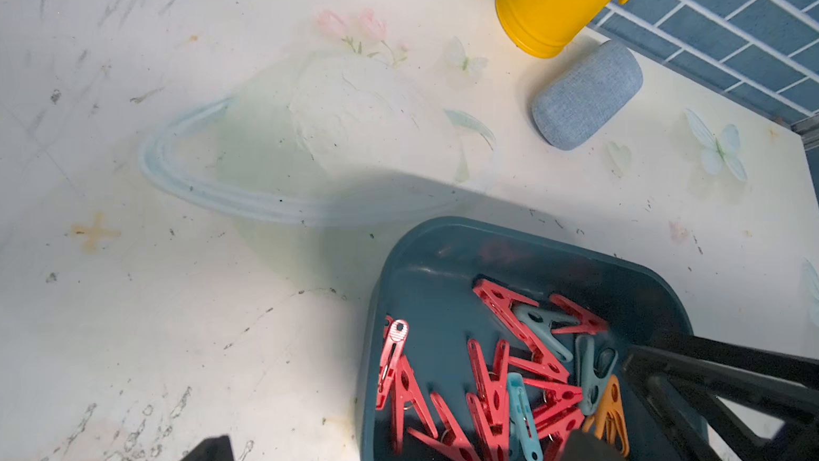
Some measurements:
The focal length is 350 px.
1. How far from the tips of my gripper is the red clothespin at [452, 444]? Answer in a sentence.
The red clothespin at [452, 444] is 16.6cm away.
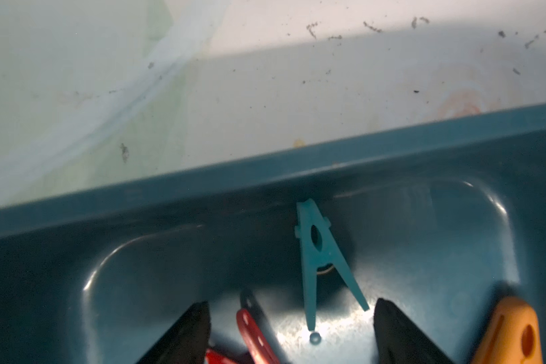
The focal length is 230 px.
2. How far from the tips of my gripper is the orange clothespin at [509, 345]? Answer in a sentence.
The orange clothespin at [509, 345] is 10.4cm away.
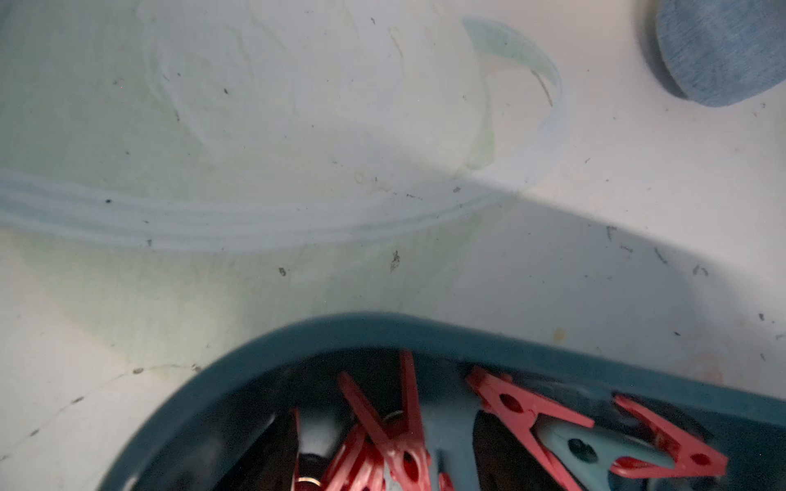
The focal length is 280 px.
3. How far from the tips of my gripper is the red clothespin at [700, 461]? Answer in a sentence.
The red clothespin at [700, 461] is 14.4cm away.
